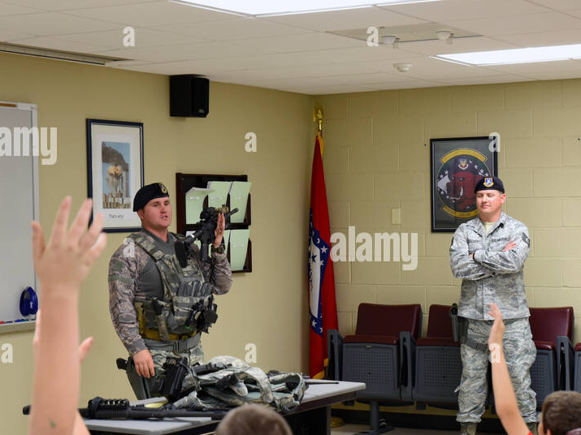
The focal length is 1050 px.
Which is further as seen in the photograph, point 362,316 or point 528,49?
point 362,316

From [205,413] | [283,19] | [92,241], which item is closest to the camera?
[92,241]

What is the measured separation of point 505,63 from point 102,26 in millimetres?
2763

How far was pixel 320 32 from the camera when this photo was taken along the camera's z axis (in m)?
5.58

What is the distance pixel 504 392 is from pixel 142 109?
4.23 m

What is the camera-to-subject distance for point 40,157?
6215mm

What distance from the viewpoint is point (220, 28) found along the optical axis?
5.39m

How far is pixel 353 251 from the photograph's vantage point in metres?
8.47

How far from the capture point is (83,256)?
156 centimetres

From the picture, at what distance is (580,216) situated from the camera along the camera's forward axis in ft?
24.8

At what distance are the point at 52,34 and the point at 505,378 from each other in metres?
3.24

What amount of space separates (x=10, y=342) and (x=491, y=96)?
3967 mm

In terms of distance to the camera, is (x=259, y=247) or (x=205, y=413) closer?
(x=205, y=413)

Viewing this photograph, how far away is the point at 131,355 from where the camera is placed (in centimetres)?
539

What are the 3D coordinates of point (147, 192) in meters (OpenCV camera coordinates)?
(-0.74, -0.13, 5.56)

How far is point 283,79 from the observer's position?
755cm

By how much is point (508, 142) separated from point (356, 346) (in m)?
1.91

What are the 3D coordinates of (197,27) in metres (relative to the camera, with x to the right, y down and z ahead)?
(-0.46, -0.94, 5.36)

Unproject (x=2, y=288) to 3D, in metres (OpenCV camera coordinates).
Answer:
(-1.59, 0.40, 5.97)

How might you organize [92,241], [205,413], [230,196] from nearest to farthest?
[92,241] < [205,413] < [230,196]

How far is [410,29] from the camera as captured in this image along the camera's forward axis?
5.55 meters

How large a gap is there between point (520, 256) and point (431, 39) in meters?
1.99
